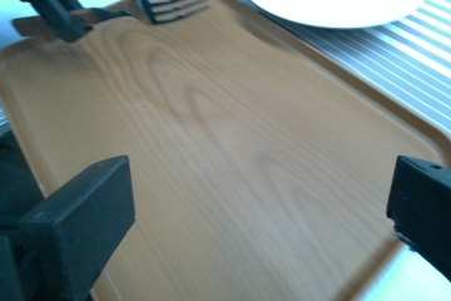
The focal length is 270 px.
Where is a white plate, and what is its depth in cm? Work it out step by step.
Pixel: (336, 14)
Endpoints: (273, 14), (409, 14)
Size in pixels = 409 - 273 = 136 px
Real size ≈ 14.3 cm
Depth = focal length · real size / size in pixels = 270 · 14.3 / 136 = 28.4 cm
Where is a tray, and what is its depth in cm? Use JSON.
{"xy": [262, 139], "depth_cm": 22.4}
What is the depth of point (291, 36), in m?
0.28
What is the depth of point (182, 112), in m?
0.24
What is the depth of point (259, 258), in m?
0.17
